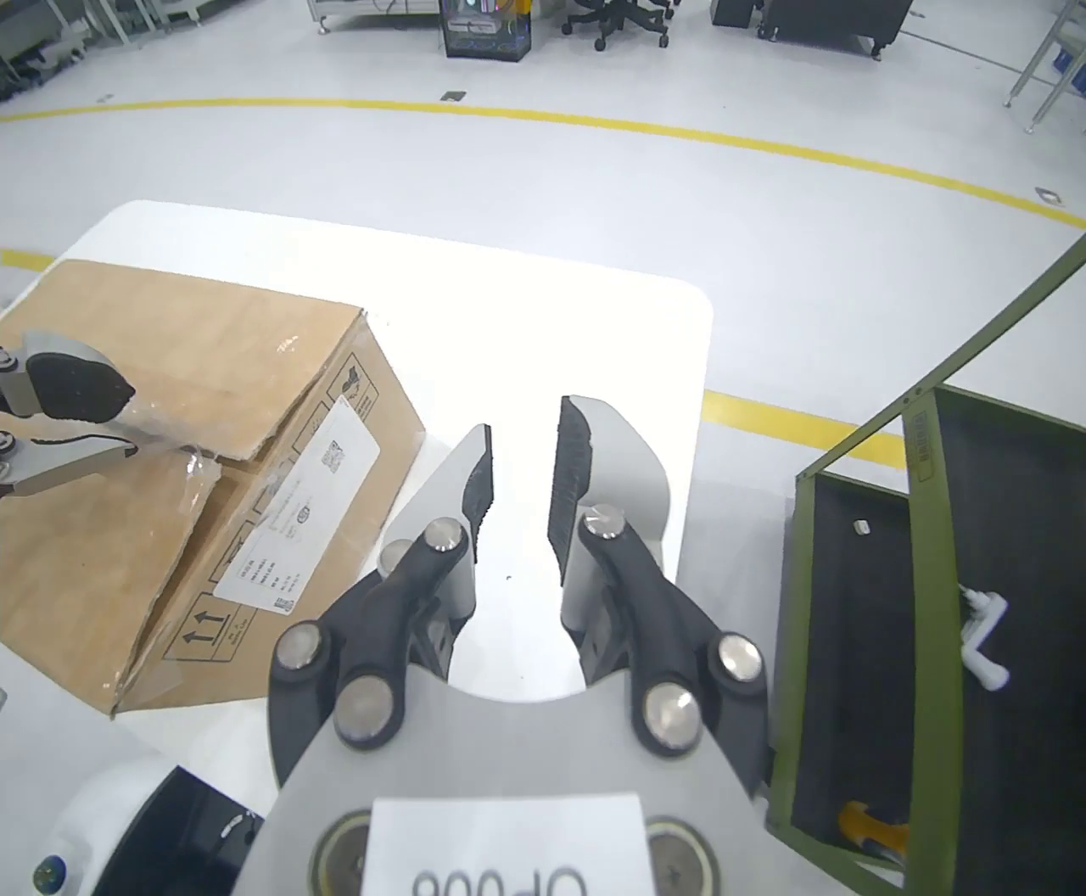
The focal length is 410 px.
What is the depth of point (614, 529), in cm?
8.6
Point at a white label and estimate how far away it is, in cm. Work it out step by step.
Location: (297, 510)
Endpoints: (248, 605), (366, 426)
Span in the image = sqrt((366 - 248)**2 + (605 - 426)**2) = 214 px
True span ~ 12.8 cm
Depth = focal length * true span / span in the image = 410 * 12.8 / 214 = 24.5 cm
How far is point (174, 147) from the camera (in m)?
2.007
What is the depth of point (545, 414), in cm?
40.5
